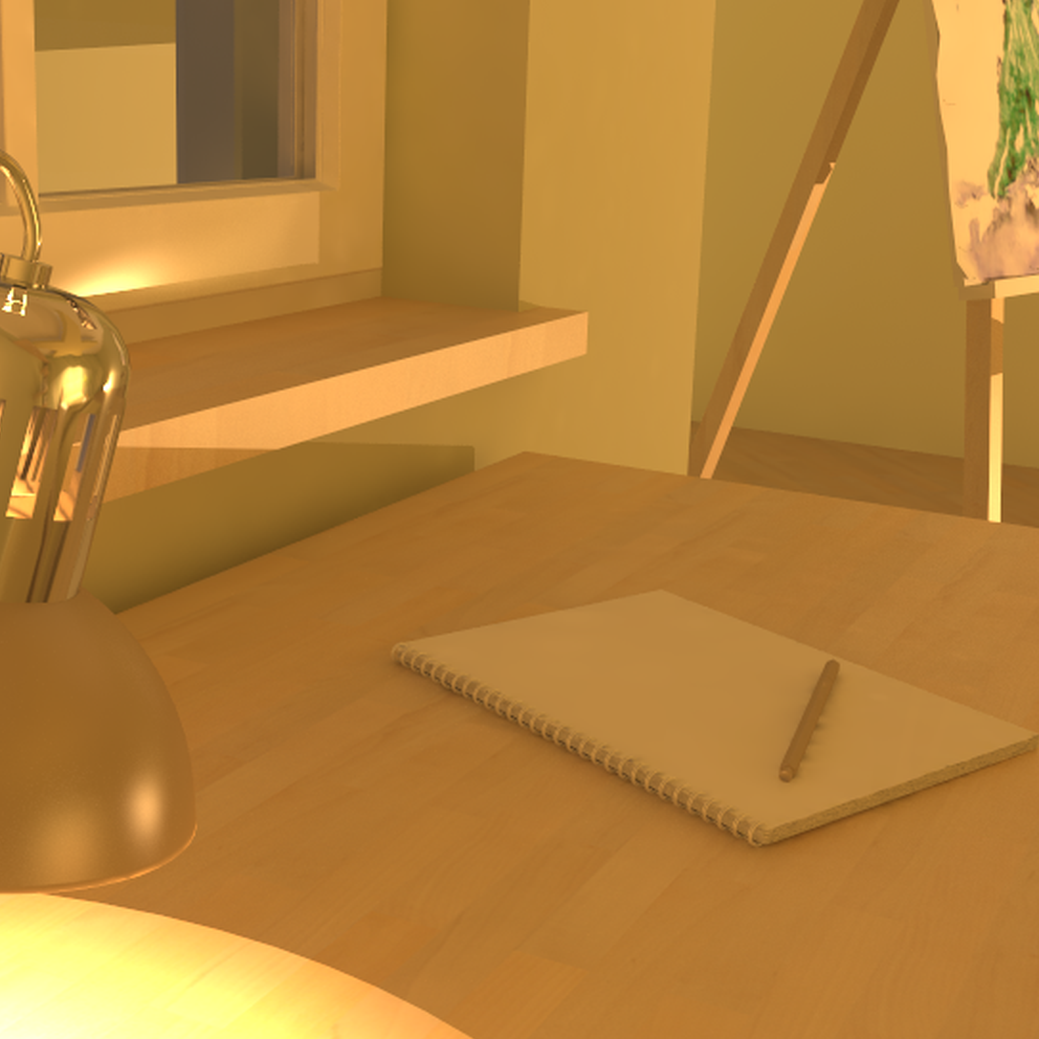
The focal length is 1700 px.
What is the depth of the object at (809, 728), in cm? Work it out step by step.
Edge pixels: (835, 659), (783, 781)
Physical size ≈ 7.0 cm
Size in the image = sqrt((835 - 783)^2 + (781 - 659)^2) = 133 px
Distance = focal length * physical size / size in the image = 1700 * 7.0 / 133 = 89.5 cm
